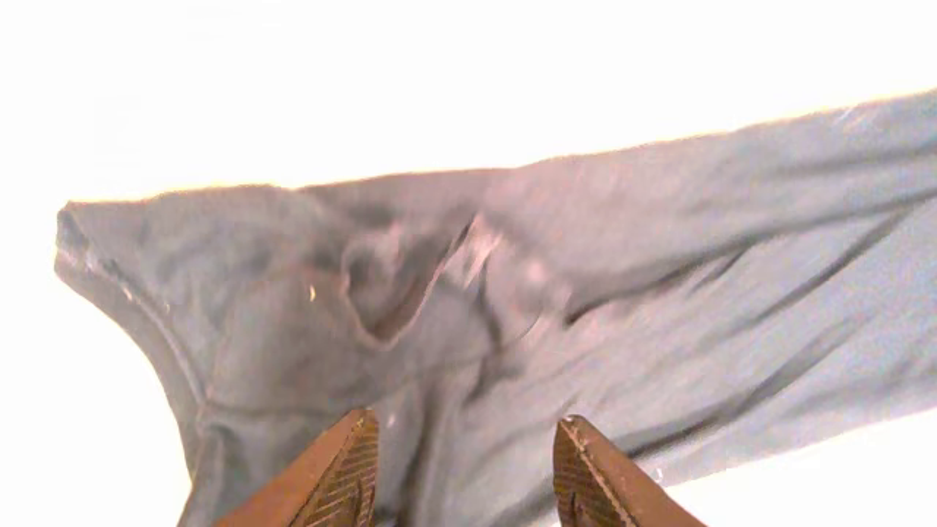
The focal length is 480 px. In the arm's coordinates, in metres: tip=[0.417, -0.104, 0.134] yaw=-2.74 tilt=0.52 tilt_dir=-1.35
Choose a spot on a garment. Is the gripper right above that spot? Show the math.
Garment: pixel (675, 290)
Spot straight below the gripper: (437, 346)
Offset right in the picture ≈ 0.126 m
Offset up in the picture ≈ 0.029 m
Picture right, in the arm's axes = (cos(yaw), sin(yaw)) = (cos(-2.74), sin(-2.74)) = (-0.920, -0.391)
Picture up, in the arm's axes = (-sin(yaw), cos(yaw)) = (0.391, -0.920)
Move = offset right * picture right + offset up * picture up = 0.126 * (-0.920, -0.391) + 0.029 * (0.391, -0.920) = (-0.105, -0.076) m
Goal = tip + move = (0.417, -0.104) + (-0.105, -0.076) = (0.312, -0.180) m
Length of the move = sqrt((-0.105)^2 + (-0.076)^2) = 0.130 m
Lined up (within 0.02 m)? 0.130 >= 0.02, so no
